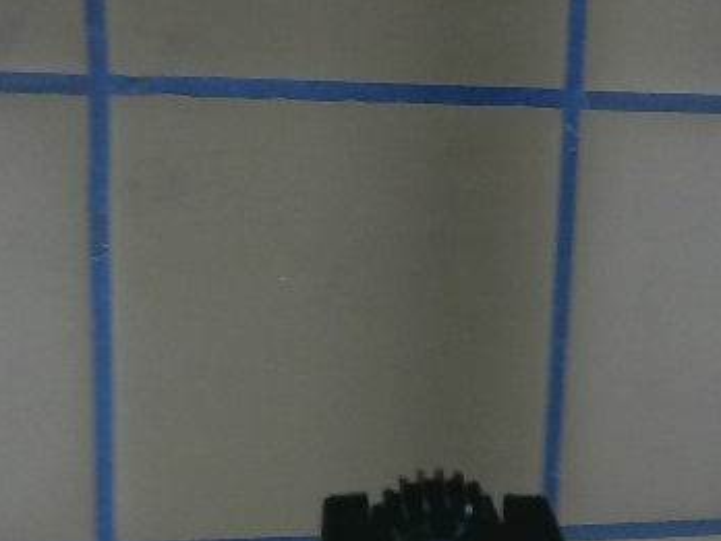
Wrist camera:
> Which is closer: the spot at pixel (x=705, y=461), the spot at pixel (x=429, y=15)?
Going with the spot at pixel (x=429, y=15).
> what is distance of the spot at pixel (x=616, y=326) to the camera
Close to 525 mm.
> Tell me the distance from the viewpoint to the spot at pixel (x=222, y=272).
Close to 488 mm.
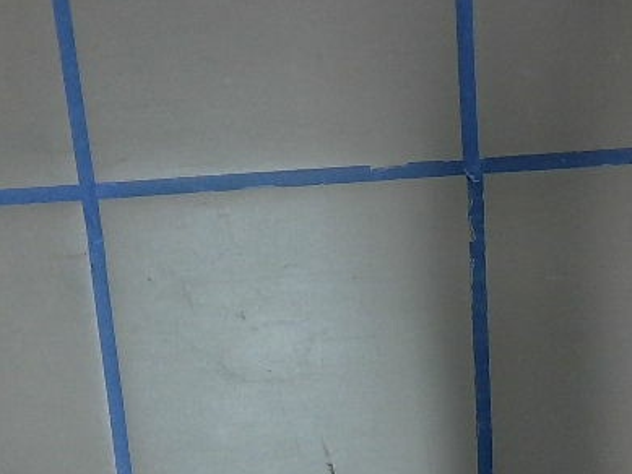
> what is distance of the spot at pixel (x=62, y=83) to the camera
Close to 475 mm.
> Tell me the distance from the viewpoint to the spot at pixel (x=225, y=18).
Close to 463 mm.
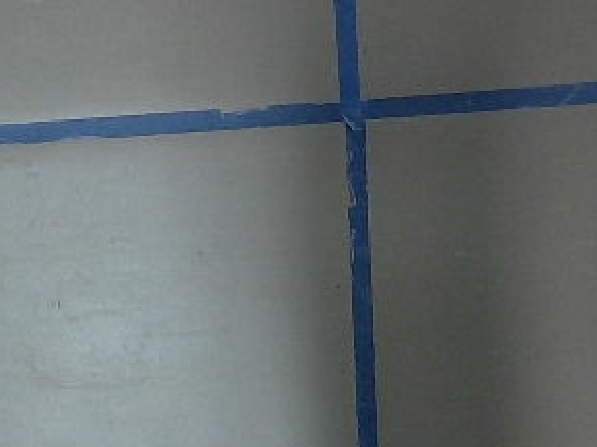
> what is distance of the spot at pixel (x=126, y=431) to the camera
Close to 482 mm.
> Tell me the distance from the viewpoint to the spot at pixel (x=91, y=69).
Close to 453 mm.
